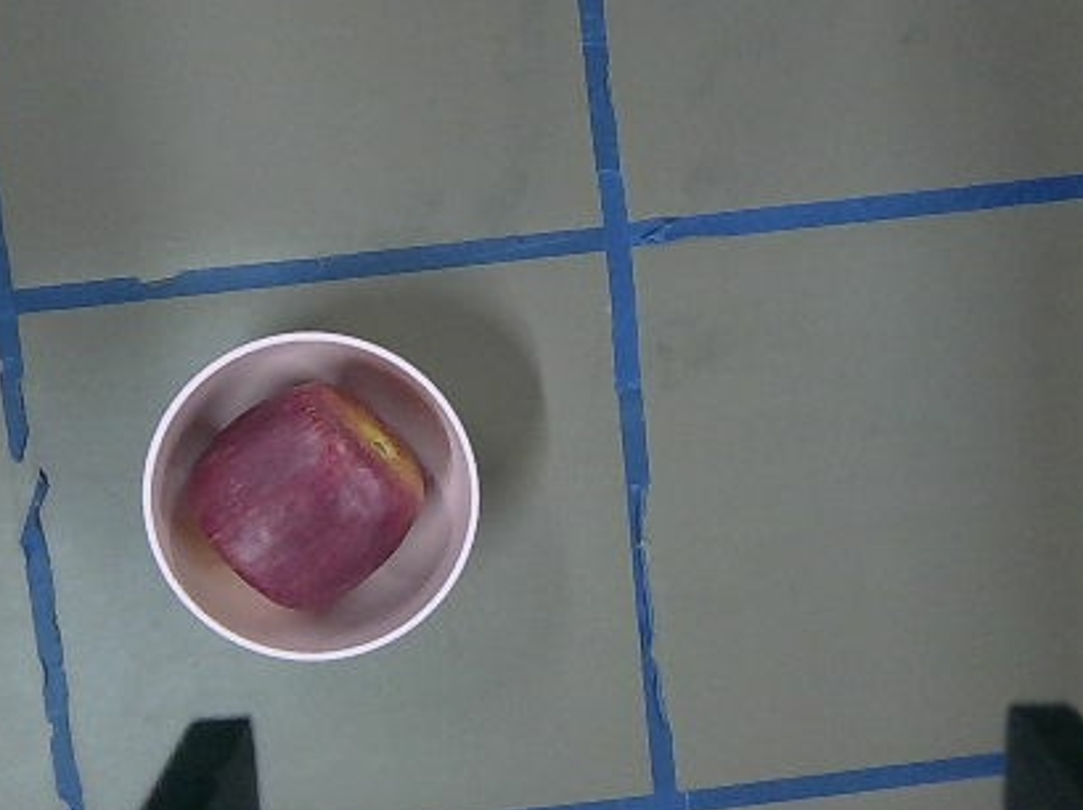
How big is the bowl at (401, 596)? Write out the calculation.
True span: about 12.5 cm
Opposite edges: (144, 496), (477, 496)
Span in the image = 477 - 144 = 333 px
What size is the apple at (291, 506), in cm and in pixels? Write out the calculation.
True span: about 7.8 cm
Opposite edges: (231, 567), (379, 419)
Span in the image = sqrt((379 - 231)^2 + (567 - 419)^2) = 209 px
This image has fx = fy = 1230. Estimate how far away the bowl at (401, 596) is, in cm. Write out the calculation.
Depth = focal length * true span / span in the image = 1230 * 12.5 / 333 = 46.2 cm
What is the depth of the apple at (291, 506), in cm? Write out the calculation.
Depth = focal length * true span / span in the image = 1230 * 7.8 / 209 = 45.9 cm
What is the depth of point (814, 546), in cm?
50.7
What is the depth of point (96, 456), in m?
0.496
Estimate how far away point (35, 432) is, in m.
0.493
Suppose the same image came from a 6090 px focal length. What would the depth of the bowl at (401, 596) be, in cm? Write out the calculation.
Depth = focal length * true span / span in the image = 6090 * 12.5 / 333 = 228.6 cm
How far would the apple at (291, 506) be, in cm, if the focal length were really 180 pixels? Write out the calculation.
Depth = focal length * true span / span in the image = 180 * 7.8 / 209 = 6.7 cm
